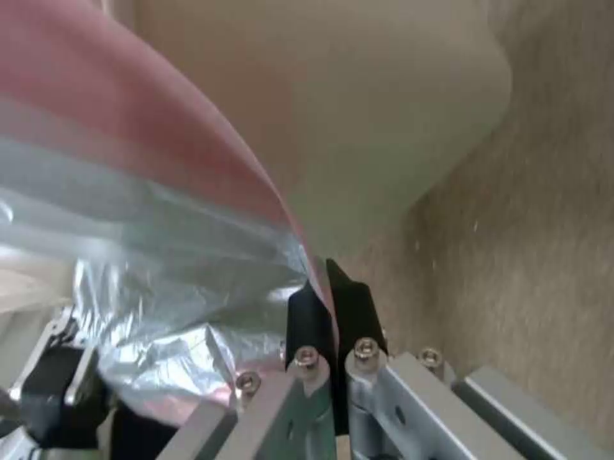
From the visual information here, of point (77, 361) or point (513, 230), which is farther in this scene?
point (513, 230)

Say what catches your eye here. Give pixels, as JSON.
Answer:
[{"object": "trash can wall", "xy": [358, 121]}, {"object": "film", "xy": [192, 172]}]

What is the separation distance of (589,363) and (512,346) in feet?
0.221

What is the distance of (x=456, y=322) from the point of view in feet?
1.361

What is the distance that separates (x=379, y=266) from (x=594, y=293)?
270mm

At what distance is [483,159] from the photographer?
1.346 ft

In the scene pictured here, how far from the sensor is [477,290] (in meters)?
0.400

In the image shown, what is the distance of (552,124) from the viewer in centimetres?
35.7

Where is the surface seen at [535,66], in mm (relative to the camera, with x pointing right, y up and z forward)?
(279, 154, 378)

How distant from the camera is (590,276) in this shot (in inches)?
12.43

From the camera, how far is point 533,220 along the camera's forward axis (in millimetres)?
360

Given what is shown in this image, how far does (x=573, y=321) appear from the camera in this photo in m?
0.323

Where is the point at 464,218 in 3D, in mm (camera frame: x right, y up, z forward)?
(213, 15, 423)

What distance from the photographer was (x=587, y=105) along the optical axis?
1.105 ft

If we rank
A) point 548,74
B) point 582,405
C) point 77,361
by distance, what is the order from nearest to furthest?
point 77,361 < point 582,405 < point 548,74

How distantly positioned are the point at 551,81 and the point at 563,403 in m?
0.273

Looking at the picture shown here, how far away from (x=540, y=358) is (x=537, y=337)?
16 mm

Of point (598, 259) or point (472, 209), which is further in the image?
point (472, 209)
